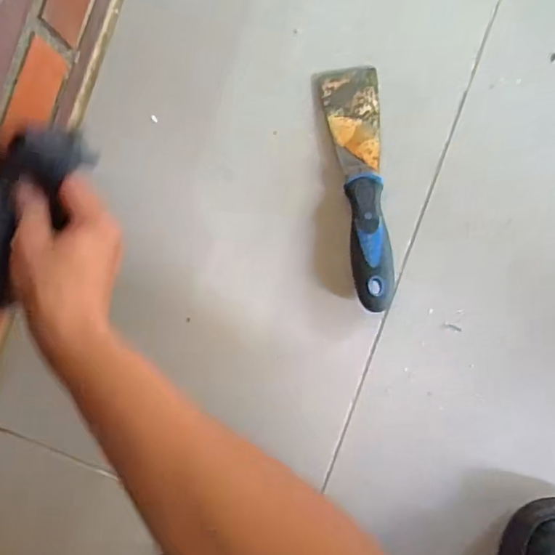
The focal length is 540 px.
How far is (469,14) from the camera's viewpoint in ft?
1.460

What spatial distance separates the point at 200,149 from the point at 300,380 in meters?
0.215

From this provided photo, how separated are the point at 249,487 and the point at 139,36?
0.389m

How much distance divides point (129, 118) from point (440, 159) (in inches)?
10.51

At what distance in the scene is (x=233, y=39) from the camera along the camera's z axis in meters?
0.467

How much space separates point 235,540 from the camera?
0.867 ft

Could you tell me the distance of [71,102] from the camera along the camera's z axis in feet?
1.524

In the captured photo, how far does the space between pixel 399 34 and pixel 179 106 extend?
0.195 m

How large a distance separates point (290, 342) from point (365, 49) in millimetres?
252

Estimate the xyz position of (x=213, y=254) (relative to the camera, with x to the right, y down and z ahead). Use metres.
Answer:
(-0.054, -0.020, 0.460)

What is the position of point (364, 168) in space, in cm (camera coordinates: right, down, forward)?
(7.1, -9.0, 44.2)

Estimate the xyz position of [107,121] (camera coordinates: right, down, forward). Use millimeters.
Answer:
(-147, -135, 467)

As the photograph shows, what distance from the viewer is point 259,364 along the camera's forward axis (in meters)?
0.459

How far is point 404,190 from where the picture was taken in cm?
44.7

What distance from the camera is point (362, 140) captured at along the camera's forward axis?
444 millimetres

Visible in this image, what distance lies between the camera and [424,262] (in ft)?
1.456

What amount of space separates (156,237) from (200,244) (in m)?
0.038

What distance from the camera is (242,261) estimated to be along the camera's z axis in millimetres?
460
